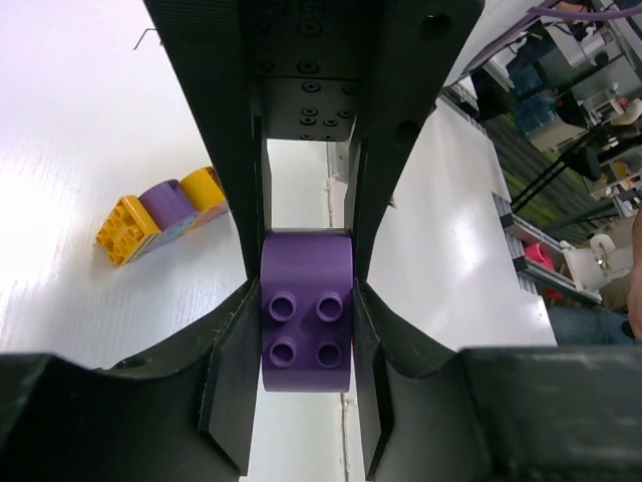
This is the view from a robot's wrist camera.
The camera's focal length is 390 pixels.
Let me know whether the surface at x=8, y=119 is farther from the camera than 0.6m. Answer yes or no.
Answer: no
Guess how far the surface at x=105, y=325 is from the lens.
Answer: roughly 0.28m
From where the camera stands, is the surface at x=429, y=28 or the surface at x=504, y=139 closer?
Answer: the surface at x=429, y=28
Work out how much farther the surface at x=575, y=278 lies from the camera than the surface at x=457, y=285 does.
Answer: roughly 0.35m
